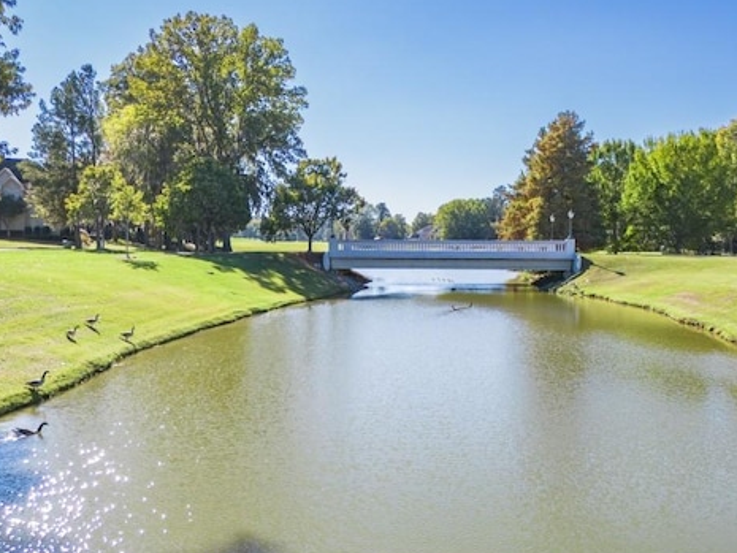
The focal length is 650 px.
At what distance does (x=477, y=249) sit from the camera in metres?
51.8

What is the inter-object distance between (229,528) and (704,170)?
190 ft

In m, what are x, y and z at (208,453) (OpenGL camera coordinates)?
(-2.77, -3.10, -11.57)

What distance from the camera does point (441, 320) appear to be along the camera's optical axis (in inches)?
1249

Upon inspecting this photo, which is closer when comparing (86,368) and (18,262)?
(86,368)

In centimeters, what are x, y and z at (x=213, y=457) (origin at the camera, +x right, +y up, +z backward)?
(-265, -311, -1139)

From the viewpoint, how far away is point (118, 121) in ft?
169

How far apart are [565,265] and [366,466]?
44399 millimetres

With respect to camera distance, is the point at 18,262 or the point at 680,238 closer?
the point at 18,262

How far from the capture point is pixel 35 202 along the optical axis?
59.2m

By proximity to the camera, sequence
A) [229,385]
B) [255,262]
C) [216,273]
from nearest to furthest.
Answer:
[229,385], [216,273], [255,262]

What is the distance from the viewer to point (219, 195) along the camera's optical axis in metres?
51.0

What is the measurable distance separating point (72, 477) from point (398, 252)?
42.8 metres

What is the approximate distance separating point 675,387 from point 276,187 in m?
48.2

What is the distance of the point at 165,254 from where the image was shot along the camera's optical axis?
47.6m

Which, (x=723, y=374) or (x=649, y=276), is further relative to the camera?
(x=649, y=276)

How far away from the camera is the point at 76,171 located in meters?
58.8

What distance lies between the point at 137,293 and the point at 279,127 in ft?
106

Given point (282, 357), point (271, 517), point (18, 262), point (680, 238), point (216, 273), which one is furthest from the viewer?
point (680, 238)

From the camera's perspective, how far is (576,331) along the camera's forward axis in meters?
27.0

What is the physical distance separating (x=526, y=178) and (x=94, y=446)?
63281 mm

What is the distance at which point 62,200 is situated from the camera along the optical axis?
58.2 meters

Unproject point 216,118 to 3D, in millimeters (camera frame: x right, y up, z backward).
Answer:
(-12596, 13218, -56195)
